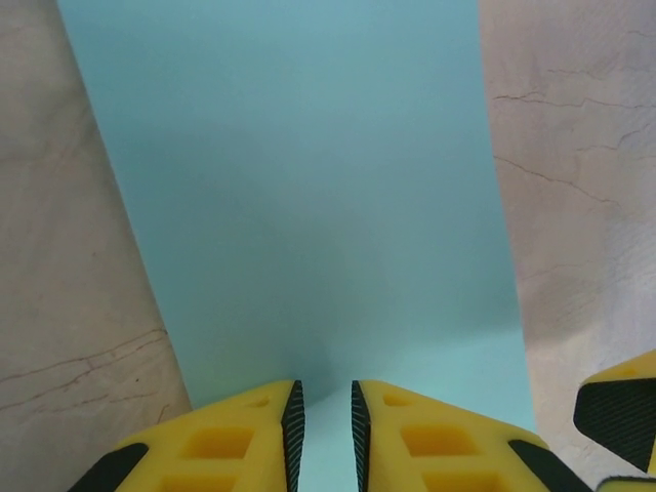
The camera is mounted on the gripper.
(1) please estimate depth for the spot at pixel <615, 349>
[A] 19 centimetres [B] 10 centimetres [C] 5 centimetres
Solution: A
(2) I need to know if the spot at pixel <446, 383> is closer than 30 centimetres to the camera.
[A] No [B] Yes
Solution: B
(3) distance from camera to the spot at pixel <338, 293>?
[A] 16 centimetres [B] 10 centimetres
Solution: B
(4) Could you estimate how far the spot at pixel <547, 306> is from the camera?
[A] 33 centimetres [B] 3 centimetres [C] 7 centimetres [D] 15 centimetres
Solution: D
(5) Work out which of the spot at pixel <420, 26> and the spot at pixel <480, 314> is closer to the camera.
[A] the spot at pixel <480, 314> [B] the spot at pixel <420, 26>
Solution: B
